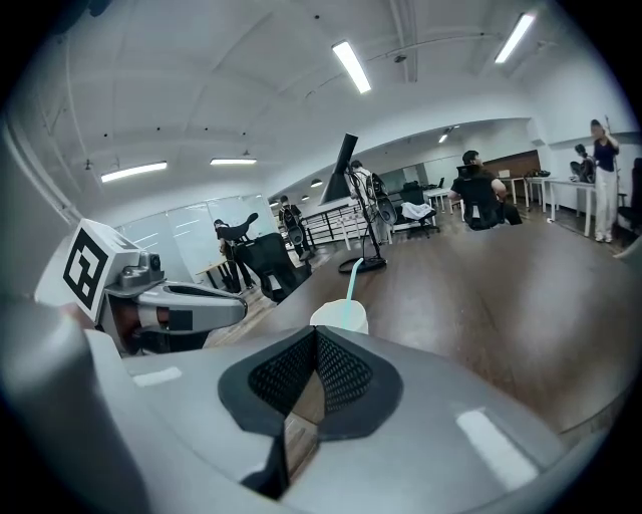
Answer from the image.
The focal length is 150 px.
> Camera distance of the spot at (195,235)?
3.19 m
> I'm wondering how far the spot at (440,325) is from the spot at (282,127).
4.85 m
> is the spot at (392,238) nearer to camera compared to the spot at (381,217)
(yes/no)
No
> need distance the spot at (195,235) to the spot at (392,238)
4.67 m
